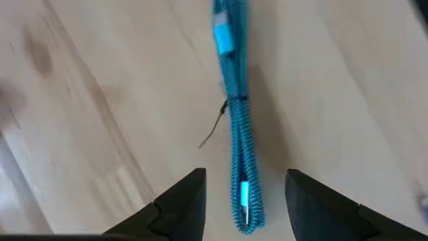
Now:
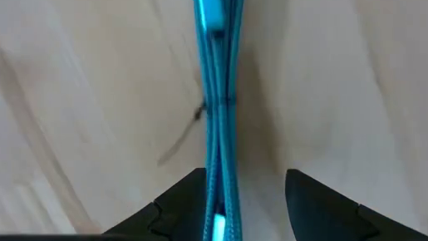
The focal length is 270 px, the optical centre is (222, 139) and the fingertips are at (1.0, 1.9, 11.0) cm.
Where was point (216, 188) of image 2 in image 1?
[239, 163]
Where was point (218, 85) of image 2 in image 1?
[234, 87]
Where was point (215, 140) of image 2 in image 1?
[236, 128]
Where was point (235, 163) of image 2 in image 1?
[253, 145]
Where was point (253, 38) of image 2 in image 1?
[258, 59]
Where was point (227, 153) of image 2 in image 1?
[246, 137]
